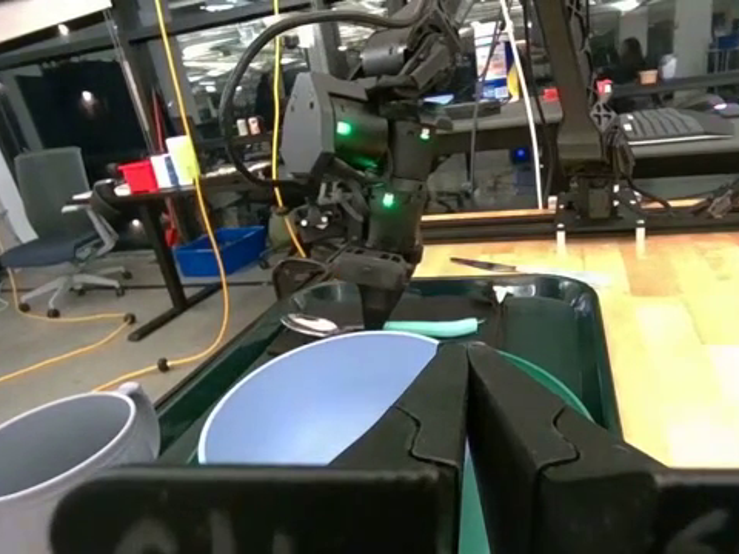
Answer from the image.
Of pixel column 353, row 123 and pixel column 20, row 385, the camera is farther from pixel column 20, row 385.
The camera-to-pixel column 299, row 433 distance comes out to 325 millimetres.
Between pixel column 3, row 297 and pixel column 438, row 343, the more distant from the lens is pixel column 3, row 297.
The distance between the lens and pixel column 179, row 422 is 424 millimetres.
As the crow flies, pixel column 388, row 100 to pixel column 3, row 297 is 4493 millimetres.
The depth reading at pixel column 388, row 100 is 412 millimetres.
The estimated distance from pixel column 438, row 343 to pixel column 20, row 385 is 2827 millimetres.
